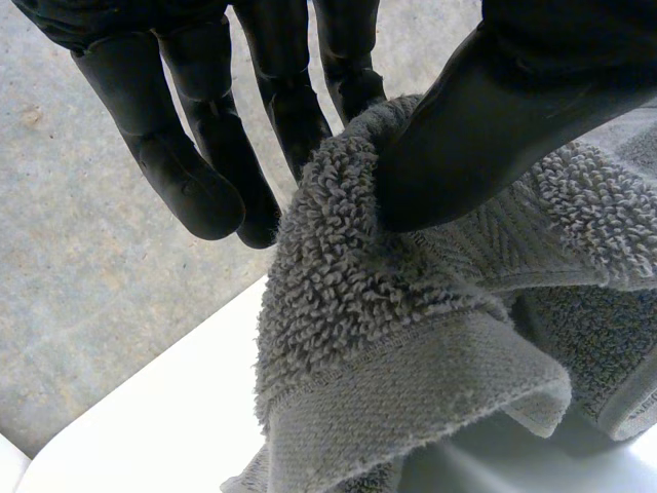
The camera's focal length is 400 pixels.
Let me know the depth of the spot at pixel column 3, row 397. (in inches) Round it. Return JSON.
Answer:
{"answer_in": 24}
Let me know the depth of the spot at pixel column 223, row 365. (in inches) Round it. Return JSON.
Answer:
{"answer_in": 21}
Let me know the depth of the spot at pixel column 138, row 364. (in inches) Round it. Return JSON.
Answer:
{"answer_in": 27}
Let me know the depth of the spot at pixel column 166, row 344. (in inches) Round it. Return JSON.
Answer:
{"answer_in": 27}
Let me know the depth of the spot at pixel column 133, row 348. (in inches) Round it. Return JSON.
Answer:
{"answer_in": 27}
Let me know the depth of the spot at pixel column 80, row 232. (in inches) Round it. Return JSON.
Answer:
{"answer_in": 25}
